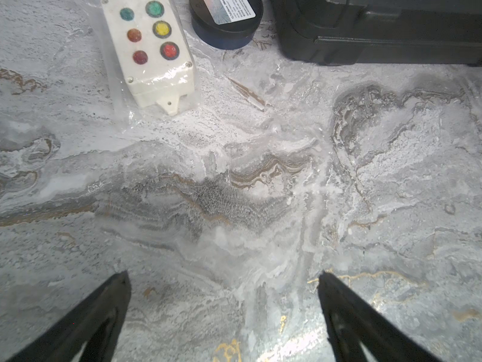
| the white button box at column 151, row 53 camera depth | 0.168 meters. |
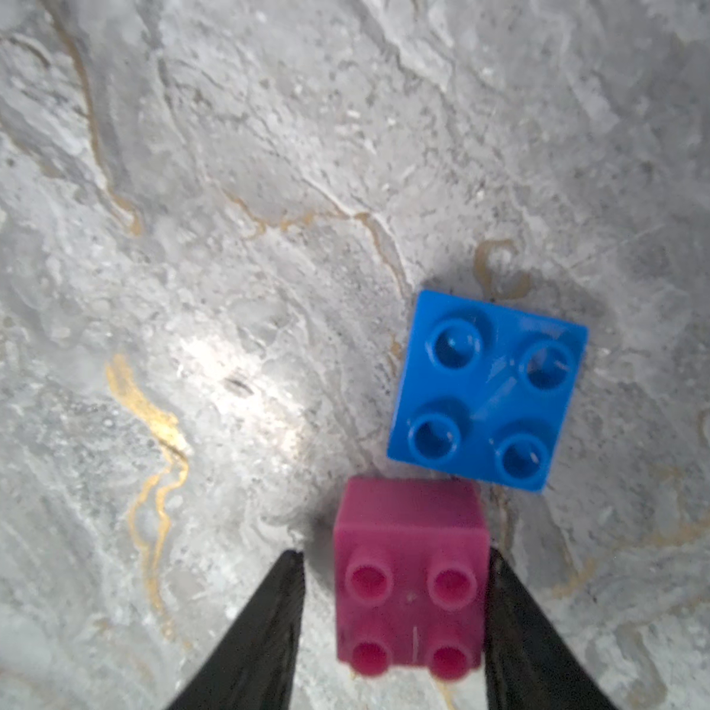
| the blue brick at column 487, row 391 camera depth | 0.081 meters. |
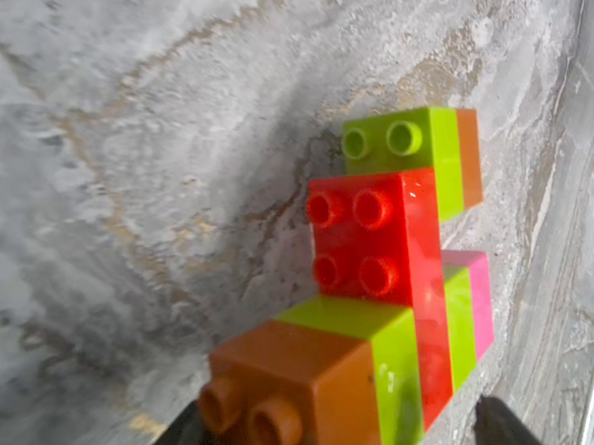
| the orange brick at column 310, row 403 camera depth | 0.071 meters. |
